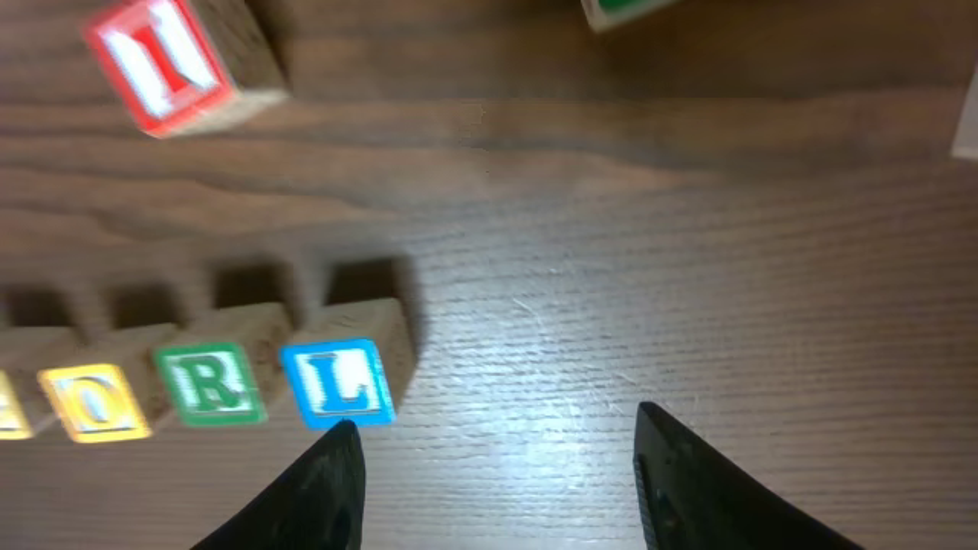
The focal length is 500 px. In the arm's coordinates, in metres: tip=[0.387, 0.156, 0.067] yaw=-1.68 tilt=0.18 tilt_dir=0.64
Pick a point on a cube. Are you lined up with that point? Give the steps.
Cube: pixel (181, 51)
Spot straight below the gripper: (512, 308)
Gap right in the image ≈ -0.083 m
Gap up in the image ≈ 0.077 m
Image right, in the arm's axes = (cos(yaw), sin(yaw)) = (cos(-1.68), sin(-1.68)) = (-0.109, -0.994)
Image up, in the arm's axes = (-sin(yaw), cos(yaw)) = (0.994, -0.109)
Move = gap right * image right + gap up * image up = -0.083 * (-0.109, -0.994) + 0.077 * (0.994, -0.109) = (0.086, 0.074) m
Goal = tip + move = (0.387, 0.156) + (0.086, 0.074) = (0.473, 0.230) m
Length of the move = sqrt(0.086^2 + 0.074^2) = 0.113 m
Lined up (within 0.02 m)? 0.113 >= 0.02, so no
